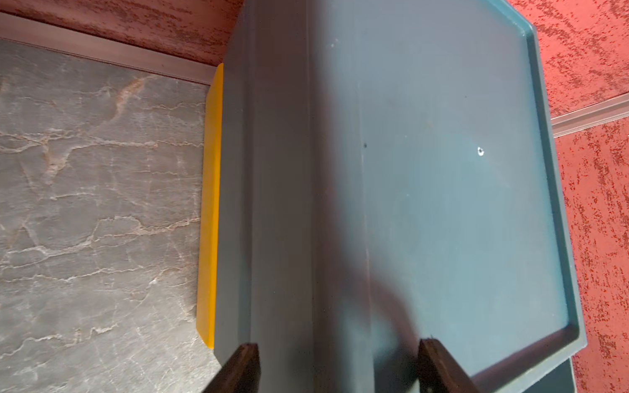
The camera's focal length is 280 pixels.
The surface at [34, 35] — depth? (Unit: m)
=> 0.245 m
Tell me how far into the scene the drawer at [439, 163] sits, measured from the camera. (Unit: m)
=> 0.118 m
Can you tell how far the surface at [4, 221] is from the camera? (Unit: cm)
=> 21.6 cm
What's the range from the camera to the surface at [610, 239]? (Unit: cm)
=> 49.1 cm
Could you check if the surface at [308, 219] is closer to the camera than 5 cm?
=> no
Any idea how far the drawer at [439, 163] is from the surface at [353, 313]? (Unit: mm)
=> 73 mm
